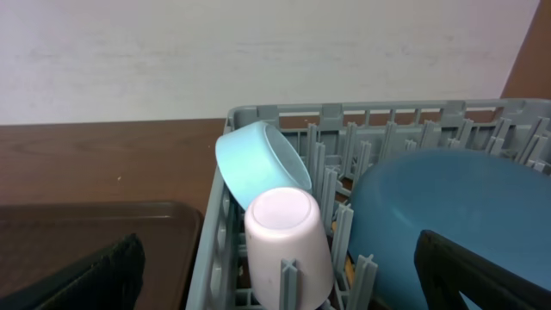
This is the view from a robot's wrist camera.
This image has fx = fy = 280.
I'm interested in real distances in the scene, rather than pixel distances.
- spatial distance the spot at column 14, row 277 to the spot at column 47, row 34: 44.9 centimetres
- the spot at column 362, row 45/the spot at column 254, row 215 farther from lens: the spot at column 362, row 45
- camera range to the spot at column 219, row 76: 56.7 centimetres
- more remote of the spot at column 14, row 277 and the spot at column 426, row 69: the spot at column 426, row 69
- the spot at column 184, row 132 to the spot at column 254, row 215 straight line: 39.5 centimetres
